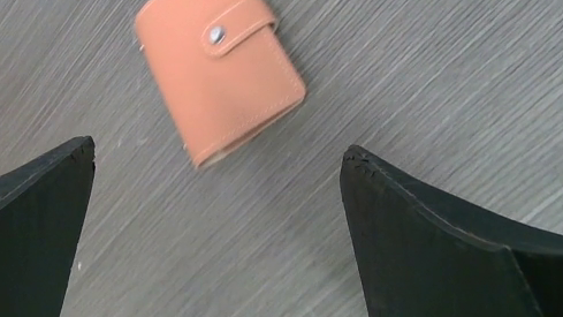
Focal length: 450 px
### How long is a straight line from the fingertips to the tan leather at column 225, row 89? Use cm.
About 9.2 cm from the tan leather at column 225, row 89.

